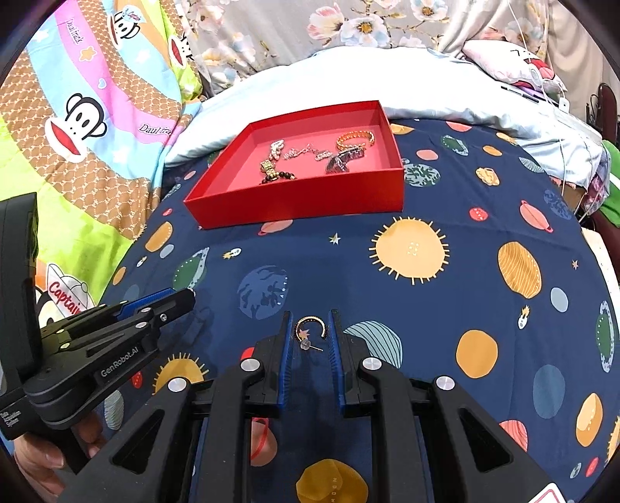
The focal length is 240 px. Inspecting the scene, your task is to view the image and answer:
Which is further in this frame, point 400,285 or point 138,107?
point 138,107

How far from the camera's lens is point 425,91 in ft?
1.221

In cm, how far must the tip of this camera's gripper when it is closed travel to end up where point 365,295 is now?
6.5

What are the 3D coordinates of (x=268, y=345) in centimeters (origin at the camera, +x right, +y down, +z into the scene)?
(-1.8, 3.5, 9.3)

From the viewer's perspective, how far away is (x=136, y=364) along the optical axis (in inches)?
3.18

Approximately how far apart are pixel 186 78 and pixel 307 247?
40.66 inches

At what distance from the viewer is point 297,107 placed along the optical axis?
1.346 feet

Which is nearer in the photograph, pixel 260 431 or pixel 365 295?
pixel 260 431

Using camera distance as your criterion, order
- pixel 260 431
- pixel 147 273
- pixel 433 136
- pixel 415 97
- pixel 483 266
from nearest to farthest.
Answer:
pixel 260 431 → pixel 483 266 → pixel 147 273 → pixel 433 136 → pixel 415 97

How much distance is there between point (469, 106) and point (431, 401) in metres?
0.475

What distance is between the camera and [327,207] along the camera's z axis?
0.756ft

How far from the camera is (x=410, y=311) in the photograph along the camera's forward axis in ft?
0.530

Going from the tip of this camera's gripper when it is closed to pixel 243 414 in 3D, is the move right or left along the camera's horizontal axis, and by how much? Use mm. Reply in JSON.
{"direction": "left", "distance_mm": 20}

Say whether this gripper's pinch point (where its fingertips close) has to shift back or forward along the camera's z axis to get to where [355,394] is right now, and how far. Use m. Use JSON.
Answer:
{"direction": "back", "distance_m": 0.061}

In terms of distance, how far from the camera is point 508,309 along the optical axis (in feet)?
0.447

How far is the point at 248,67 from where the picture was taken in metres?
0.872

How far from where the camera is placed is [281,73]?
77.8 cm

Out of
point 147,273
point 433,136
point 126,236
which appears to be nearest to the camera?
point 147,273

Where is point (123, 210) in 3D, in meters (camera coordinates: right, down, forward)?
(-0.393, -0.105, 0.382)

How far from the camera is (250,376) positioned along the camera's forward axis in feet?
0.237

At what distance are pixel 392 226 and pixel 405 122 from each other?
253mm

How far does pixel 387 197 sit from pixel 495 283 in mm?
124

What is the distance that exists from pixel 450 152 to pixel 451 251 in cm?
18.1

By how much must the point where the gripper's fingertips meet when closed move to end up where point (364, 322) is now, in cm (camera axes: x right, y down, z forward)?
(3.7, 0.8, 3.8)

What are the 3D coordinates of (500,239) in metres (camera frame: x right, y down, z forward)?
(0.176, -0.020, 0.172)

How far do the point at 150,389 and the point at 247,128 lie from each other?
42.2cm
